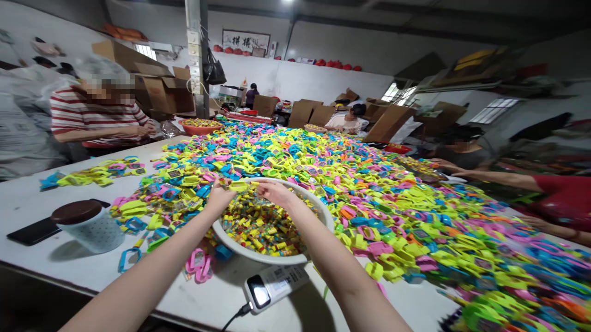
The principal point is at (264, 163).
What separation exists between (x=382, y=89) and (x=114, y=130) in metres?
7.987

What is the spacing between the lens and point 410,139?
3.774 metres

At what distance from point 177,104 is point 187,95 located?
38.5 centimetres

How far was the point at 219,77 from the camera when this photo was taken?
124.9 centimetres

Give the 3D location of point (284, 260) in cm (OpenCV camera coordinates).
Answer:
(4.1, 25.9, 28.9)

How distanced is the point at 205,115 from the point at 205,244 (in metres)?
1.552

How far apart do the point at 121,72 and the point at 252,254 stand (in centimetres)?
117.7

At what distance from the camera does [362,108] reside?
2014 millimetres

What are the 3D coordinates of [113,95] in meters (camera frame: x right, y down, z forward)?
(-1.179, -0.710, 1.120)

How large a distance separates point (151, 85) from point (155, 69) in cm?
29.0

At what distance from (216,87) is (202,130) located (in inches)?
63.04

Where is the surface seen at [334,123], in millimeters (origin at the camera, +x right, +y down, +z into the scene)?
(1103, -836, 2239)

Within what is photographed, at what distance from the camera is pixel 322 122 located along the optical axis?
3.170 meters

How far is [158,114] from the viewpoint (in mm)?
1813

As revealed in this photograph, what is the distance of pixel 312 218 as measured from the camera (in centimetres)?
33.2

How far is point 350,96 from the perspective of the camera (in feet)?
13.588

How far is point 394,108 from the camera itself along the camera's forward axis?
1534 millimetres

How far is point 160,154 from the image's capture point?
87.6 centimetres
